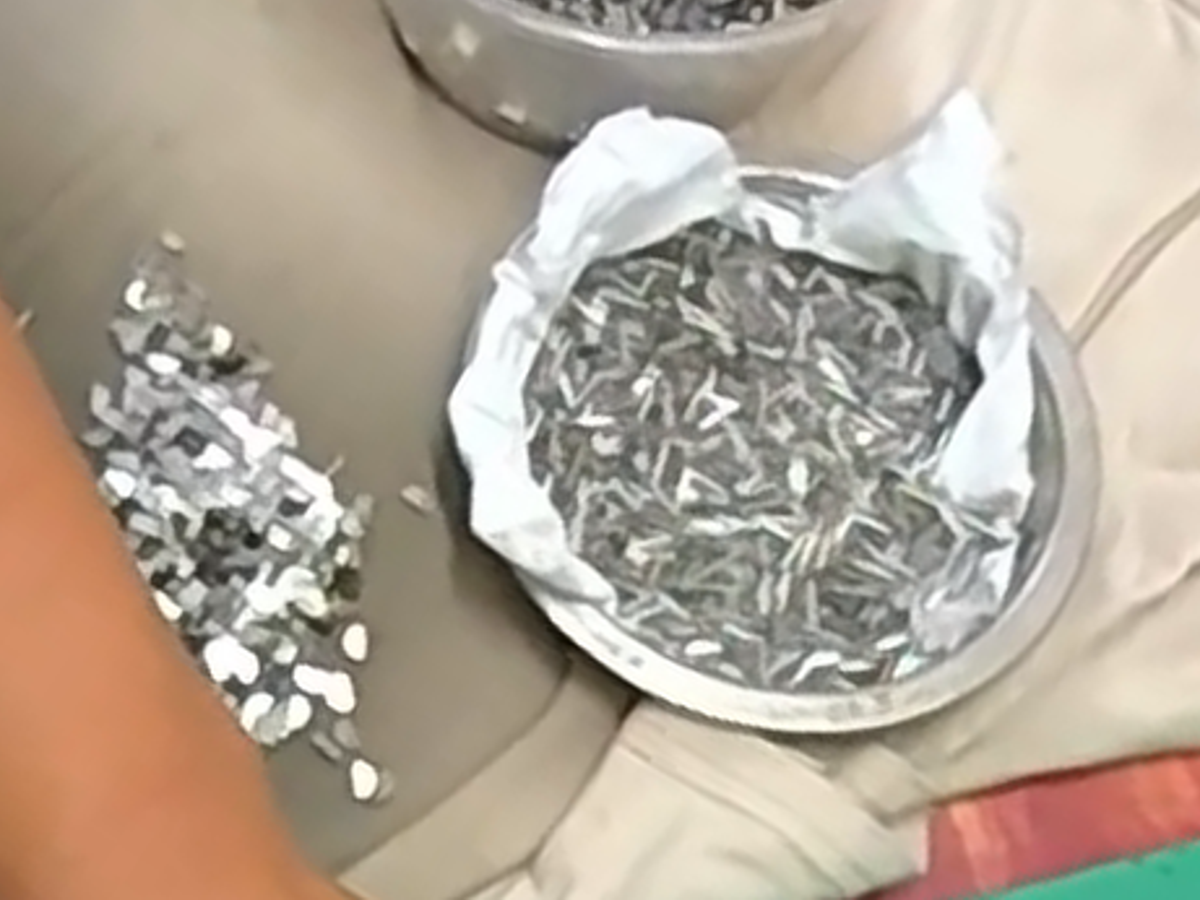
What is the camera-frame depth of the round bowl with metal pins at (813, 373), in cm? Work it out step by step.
Edge pixels: (446, 410), (1094, 414)
Real span across the line of sight ≈ 12.6 cm
Span in pixels = √((1094 − 446)² + (414 − 410)²) = 648 px
Focal length ≈ 1950 px
Depth = focal length × real span / span in pixels = 1950 × 12.6 / 648 = 37.9 cm
